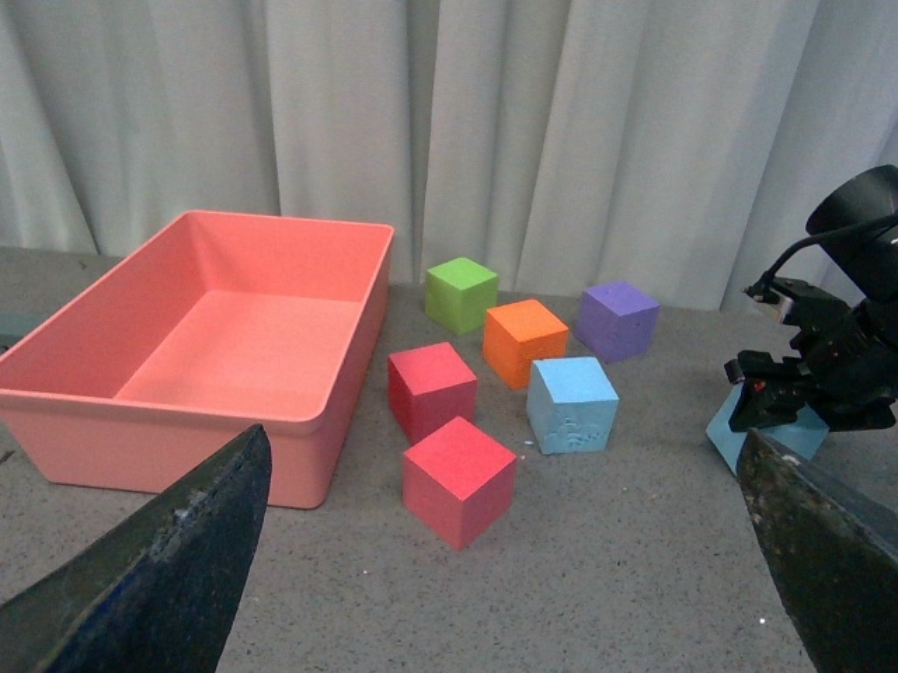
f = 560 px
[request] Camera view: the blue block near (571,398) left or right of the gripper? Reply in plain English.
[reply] With the gripper as reference, the blue block near (571,398) sits to the right.
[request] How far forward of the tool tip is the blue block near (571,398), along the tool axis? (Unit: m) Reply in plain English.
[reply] In the pointing direction, the distance still to close between the jaws and the blue block near (571,398) is 0.298m.
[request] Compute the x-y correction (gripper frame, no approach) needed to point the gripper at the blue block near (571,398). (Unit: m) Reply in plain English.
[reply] The alignment correction needed for the blue block near (571,398) in the end effector's frame is 0.093m to the right and 0.199m down.
